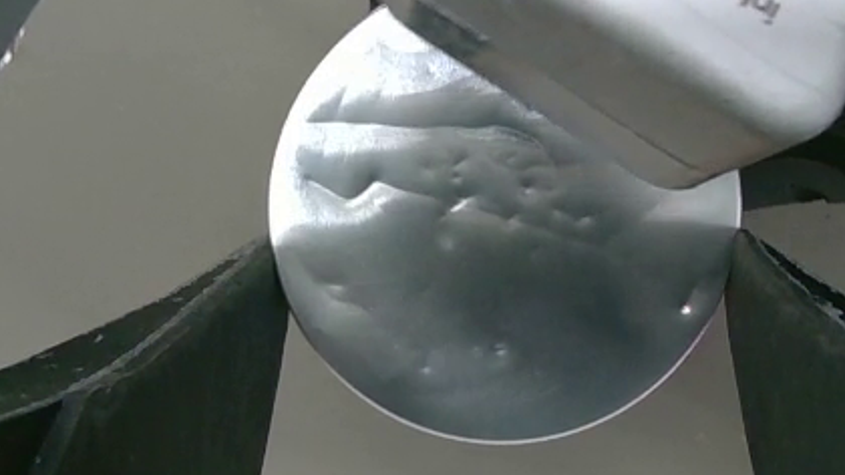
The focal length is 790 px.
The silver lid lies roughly 0.5 in from the fingertips.
